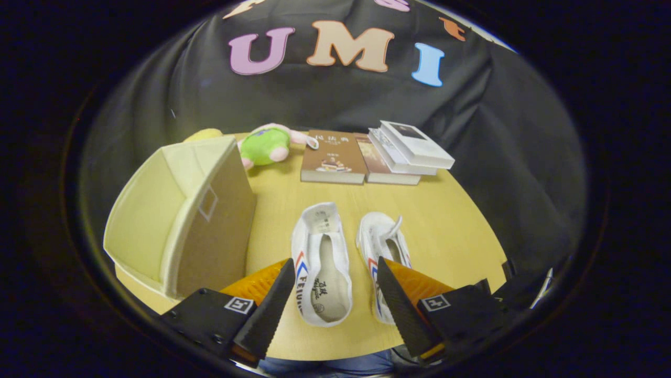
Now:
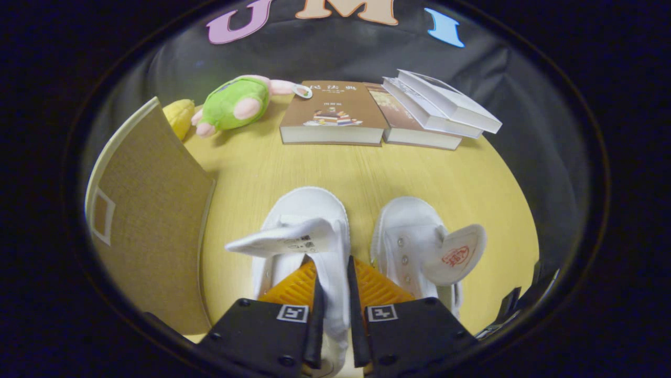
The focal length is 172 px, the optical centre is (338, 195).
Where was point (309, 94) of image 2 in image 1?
[317, 146]
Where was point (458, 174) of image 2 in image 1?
[418, 201]
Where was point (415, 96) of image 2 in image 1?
[390, 148]
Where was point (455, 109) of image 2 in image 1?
[414, 157]
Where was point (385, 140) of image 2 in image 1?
[366, 181]
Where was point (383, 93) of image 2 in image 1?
[368, 143]
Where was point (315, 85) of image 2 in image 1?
[319, 135]
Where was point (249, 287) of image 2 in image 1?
hidden
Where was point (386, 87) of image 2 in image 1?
[370, 137]
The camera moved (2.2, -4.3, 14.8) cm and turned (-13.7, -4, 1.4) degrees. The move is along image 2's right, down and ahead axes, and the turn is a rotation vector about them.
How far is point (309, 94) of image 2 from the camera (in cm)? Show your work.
In image 1: (317, 146)
Lens distortion: too large to triangulate
Depth by eye ≈ 29.3 cm
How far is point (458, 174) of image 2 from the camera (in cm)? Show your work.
In image 1: (418, 201)
Lens distortion: too large to triangulate
Depth by eye ≈ 26.0 cm
